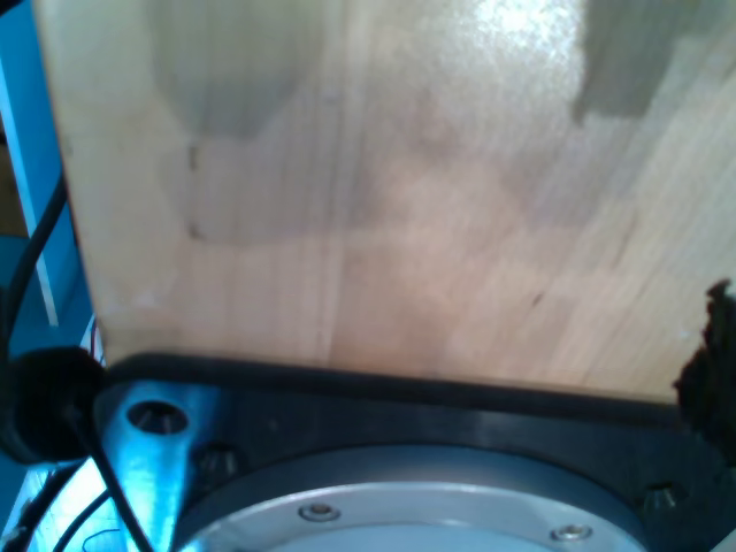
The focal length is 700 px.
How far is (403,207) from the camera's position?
11.1 cm

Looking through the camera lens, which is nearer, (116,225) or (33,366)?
(116,225)

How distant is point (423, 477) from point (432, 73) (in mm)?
77

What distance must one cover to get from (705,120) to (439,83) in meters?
0.039

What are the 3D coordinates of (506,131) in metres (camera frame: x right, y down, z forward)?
(0.021, -0.022, 0.102)

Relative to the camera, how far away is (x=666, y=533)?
6.76 inches

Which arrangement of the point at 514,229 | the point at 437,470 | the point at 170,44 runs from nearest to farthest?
1. the point at 170,44
2. the point at 514,229
3. the point at 437,470

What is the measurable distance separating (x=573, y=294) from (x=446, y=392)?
33 mm

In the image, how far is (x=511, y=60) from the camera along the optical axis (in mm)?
95

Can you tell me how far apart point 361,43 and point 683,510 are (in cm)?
13.3

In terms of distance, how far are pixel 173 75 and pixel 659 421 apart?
11.3cm

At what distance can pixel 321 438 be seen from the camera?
0.142 m

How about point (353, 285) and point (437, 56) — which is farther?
point (353, 285)

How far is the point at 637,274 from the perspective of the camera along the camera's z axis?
12.0cm

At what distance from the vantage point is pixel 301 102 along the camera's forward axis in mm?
99

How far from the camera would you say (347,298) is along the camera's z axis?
0.125 meters

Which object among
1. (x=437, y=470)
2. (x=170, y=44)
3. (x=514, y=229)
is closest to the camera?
(x=170, y=44)

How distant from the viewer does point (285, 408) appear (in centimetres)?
13.8

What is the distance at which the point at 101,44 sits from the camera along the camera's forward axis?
0.309 feet

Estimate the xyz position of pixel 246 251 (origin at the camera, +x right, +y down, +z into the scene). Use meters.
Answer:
(-0.020, -0.005, 0.118)

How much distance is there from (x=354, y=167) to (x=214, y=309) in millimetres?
40

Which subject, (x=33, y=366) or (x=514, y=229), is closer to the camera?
(x=514, y=229)

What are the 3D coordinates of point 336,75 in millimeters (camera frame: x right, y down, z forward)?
(-4, -28, 96)
